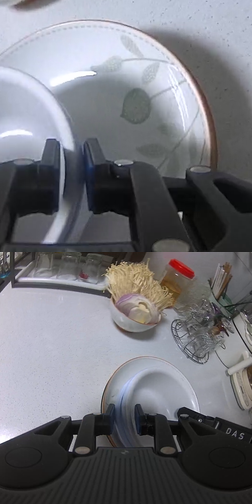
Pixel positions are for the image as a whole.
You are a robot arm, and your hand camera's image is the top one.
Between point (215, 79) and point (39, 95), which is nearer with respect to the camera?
point (39, 95)

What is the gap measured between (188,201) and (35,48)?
180mm

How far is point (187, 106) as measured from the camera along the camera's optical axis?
19.0 centimetres

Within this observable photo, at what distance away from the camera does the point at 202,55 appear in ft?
0.798

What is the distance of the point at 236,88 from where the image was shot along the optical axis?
22.7 cm

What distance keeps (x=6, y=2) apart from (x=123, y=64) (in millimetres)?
142

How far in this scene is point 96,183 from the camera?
0.101m

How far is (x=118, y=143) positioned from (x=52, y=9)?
0.529ft

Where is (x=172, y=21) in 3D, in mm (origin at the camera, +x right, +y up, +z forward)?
(37, 78, 260)

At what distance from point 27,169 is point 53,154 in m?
0.019

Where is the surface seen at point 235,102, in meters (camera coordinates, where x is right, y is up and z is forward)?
(0.072, 0.014, 0.224)

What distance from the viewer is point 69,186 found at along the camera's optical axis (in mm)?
125

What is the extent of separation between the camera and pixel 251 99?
0.221 meters

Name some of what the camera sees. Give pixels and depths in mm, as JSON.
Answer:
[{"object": "plate", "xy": [139, 92], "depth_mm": 217}]

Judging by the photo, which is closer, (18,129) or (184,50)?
(18,129)

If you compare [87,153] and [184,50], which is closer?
[87,153]

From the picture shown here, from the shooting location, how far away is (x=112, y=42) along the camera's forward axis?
0.717ft

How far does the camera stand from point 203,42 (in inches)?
9.66
